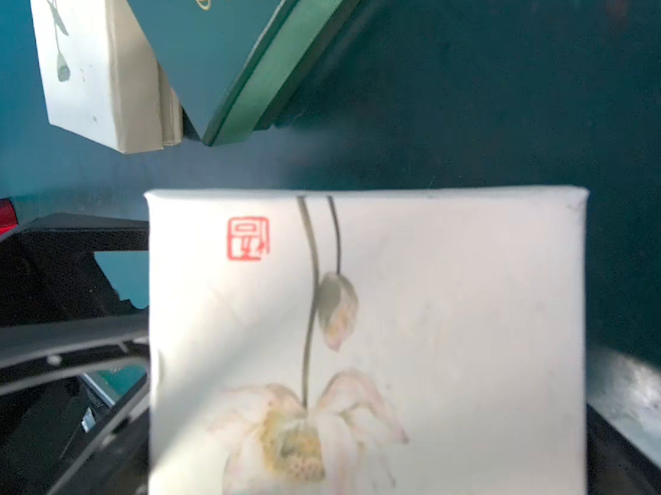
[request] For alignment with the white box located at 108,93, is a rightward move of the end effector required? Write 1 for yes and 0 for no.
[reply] 0
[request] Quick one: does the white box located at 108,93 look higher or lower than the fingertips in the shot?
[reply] Higher.
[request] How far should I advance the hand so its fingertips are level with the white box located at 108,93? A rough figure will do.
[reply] Roughly 5in.
